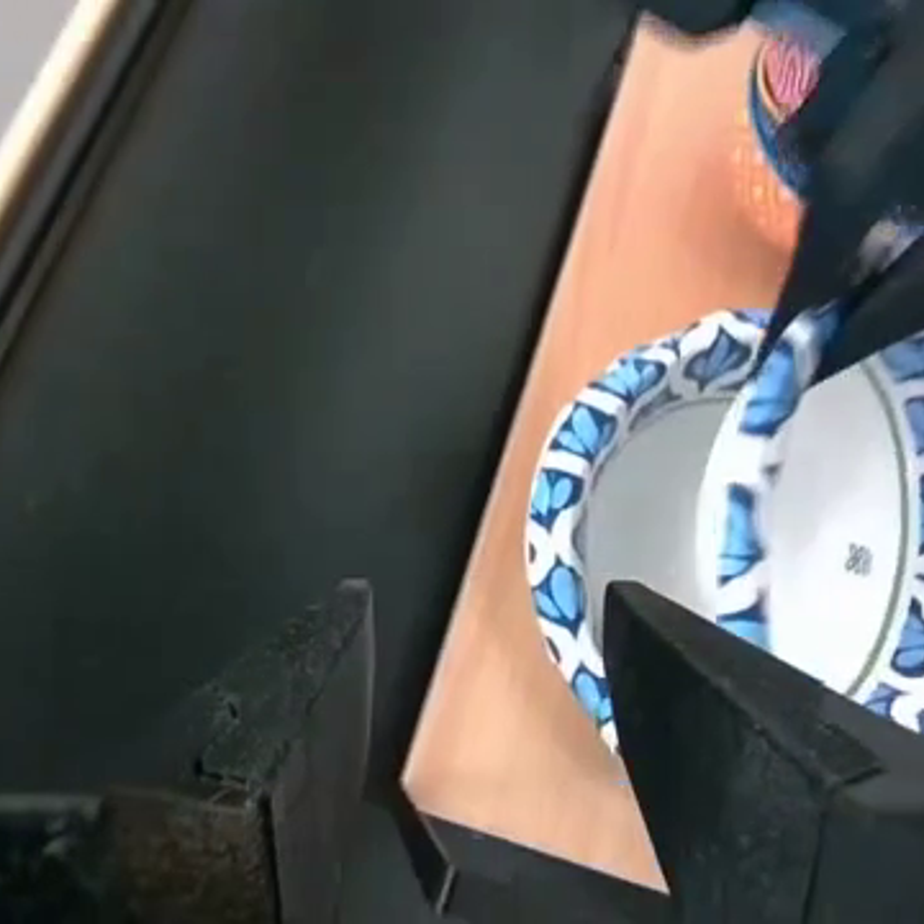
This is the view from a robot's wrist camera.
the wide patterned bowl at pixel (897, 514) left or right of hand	Right.
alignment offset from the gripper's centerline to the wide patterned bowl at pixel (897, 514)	6.9 in to the right; 2.7 in down.
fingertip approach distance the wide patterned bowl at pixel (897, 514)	7.8 in.
